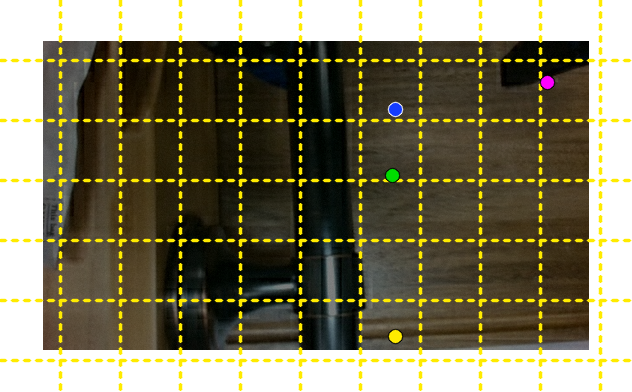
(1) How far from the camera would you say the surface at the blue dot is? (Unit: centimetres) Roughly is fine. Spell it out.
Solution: twenty-two centimetres
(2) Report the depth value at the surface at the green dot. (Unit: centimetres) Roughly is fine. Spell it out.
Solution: twenty-two centimetres
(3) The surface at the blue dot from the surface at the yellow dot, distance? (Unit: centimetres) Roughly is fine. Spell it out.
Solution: twelve centimetres
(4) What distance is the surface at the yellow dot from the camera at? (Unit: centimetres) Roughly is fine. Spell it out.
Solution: twenty-one centimetres
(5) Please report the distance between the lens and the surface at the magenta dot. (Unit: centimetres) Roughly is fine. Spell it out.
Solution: twenty-three centimetres
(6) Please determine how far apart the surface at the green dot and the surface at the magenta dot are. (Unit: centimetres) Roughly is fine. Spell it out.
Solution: eleven centimetres
